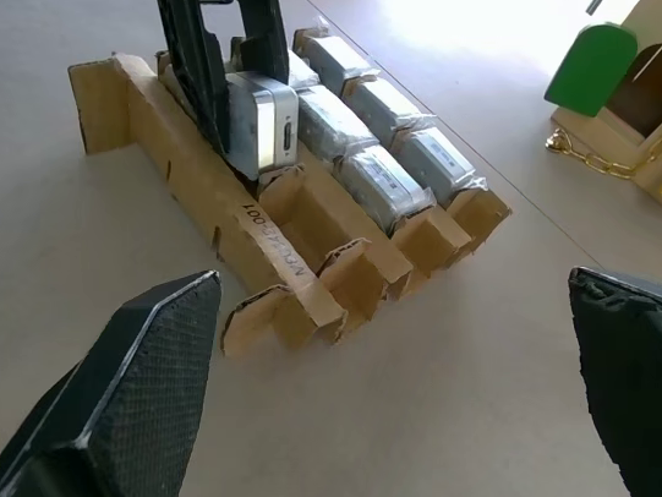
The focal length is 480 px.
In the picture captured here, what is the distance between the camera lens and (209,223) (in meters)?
0.243

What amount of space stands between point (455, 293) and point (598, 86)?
22.7 cm

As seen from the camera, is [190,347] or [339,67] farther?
[339,67]

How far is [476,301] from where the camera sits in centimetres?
28.0

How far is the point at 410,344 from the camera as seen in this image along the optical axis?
0.250m

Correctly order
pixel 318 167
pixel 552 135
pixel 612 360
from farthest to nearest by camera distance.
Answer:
pixel 552 135
pixel 318 167
pixel 612 360

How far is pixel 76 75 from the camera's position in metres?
0.231

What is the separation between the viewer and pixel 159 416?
2.82 inches

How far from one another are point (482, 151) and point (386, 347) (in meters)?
0.200

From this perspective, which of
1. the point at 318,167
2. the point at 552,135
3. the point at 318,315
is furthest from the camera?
the point at 552,135

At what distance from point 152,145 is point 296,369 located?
14.1 cm

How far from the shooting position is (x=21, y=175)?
0.253m

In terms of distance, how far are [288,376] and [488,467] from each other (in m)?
0.100

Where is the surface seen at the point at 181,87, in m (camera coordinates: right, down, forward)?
(-0.072, -0.078, 0.237)

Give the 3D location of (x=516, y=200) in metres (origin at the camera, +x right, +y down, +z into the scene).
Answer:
(0.135, -0.035, 0.347)

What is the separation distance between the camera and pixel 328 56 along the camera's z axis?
0.292 m

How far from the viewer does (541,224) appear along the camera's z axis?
0.338 metres

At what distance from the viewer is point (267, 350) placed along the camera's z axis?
0.228m

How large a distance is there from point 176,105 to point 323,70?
9.4cm

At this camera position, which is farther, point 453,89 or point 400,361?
point 453,89

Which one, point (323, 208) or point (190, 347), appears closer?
point (190, 347)

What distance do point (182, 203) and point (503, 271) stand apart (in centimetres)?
19.4

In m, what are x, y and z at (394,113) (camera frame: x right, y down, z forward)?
(0.037, -0.078, 0.280)
